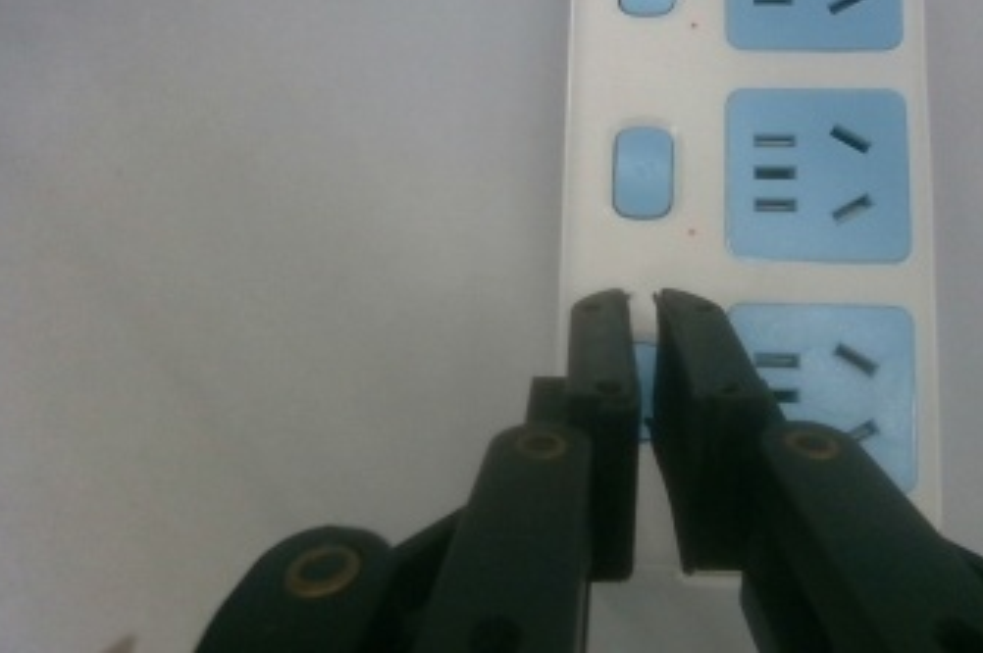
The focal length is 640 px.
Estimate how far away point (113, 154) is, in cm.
16.5
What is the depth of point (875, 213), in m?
0.121
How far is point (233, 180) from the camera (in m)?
0.162
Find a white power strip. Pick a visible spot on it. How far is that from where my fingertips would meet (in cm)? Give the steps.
Where the fingertips would meet: pixel (635, 337), depth ≈ 11.2 cm
White power strip: pixel (749, 163), depth ≈ 12.4 cm
Ahead = object depth − fingertip depth = 12.4 − 11.2 = 1.2 cm
Right of the fingertips ≈ 2.3 cm
Down from the fingertips ≈ -3.3 cm
Total distance = √(ahead² + right² + down²) = √(1.2² + 2.3² + (-3.3)²) = 4.2 cm
